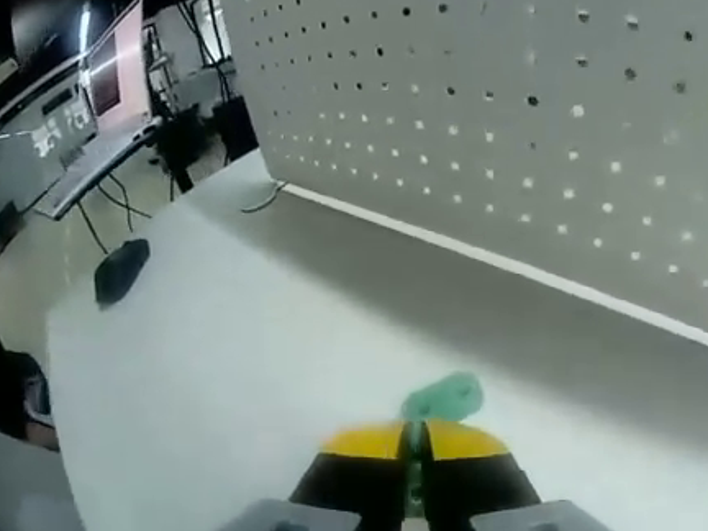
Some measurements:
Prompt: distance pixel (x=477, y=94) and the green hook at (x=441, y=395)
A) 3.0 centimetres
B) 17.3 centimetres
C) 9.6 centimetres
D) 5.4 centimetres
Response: B

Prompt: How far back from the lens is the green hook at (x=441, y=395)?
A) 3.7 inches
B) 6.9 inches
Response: B

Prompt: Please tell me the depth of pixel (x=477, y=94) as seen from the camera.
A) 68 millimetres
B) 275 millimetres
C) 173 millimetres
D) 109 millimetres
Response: C

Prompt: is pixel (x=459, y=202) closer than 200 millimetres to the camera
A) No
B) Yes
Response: A

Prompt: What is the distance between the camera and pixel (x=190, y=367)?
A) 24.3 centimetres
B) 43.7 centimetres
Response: A

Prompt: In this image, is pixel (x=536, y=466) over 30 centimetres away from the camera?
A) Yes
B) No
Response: B

